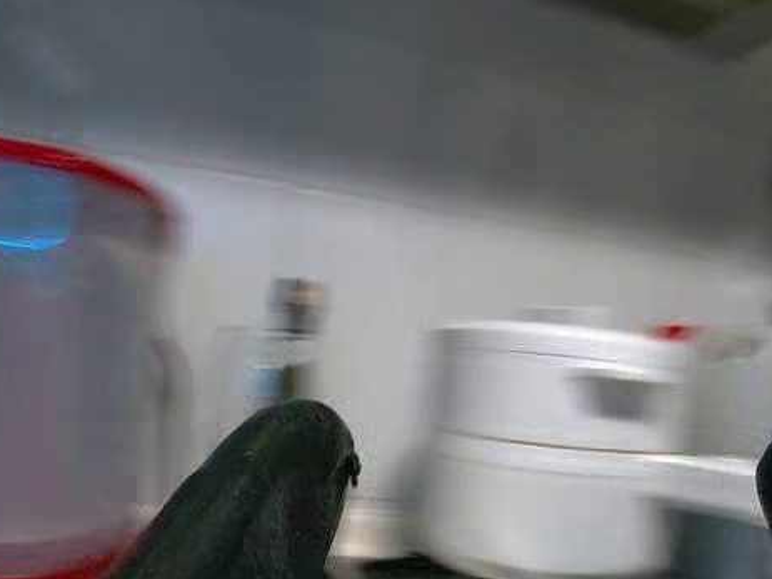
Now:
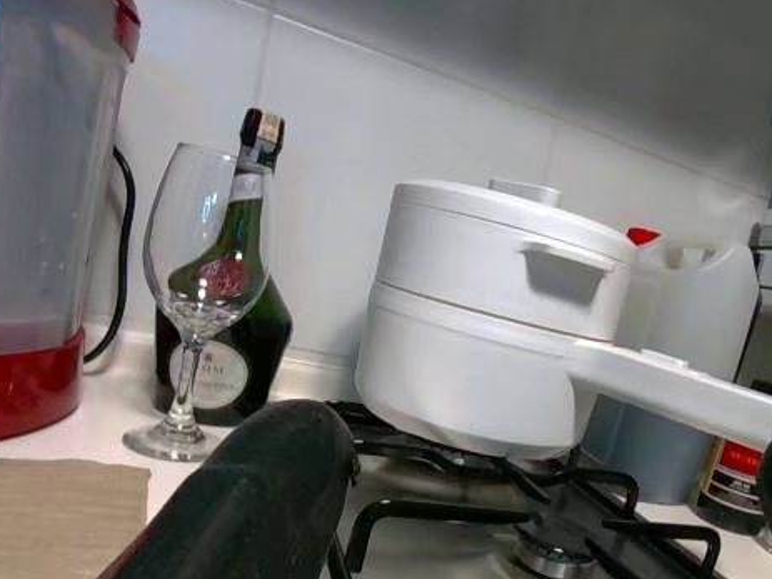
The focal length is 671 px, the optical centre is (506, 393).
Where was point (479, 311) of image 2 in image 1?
[537, 443]
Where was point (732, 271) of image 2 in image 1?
[768, 353]
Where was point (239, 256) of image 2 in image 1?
hidden
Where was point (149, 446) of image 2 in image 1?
out of view
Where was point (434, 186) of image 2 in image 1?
[475, 327]
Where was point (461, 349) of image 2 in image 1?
[524, 485]
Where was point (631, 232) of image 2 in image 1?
[659, 330]
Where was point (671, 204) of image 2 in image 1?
[692, 295]
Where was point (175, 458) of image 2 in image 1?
out of view
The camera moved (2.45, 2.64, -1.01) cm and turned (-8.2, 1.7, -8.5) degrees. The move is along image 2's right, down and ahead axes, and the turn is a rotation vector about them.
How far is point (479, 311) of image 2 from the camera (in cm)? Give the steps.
In image 1: (537, 443)
Lens distortion: small
Corrected for the turn = (537, 443) rotated by (8.2, -1.7, 8.5) degrees = (516, 350)
Parallax in y = 350 - 311 = 39 px
Pixels from centre = 350 - 393 = -43 px
Depth = (focal length * move down - pixels from centre * move ahead) / parallax = (671 * 2.64 - (-43) * (-1.01)) / 39 = (1771.44 - 43.43) / 39 = 1728.01 / 39 = 44.3 cm
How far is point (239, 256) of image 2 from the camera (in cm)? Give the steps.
In image 1: hidden, so can't triangulate
Depth by eye ≈ 46.5 cm
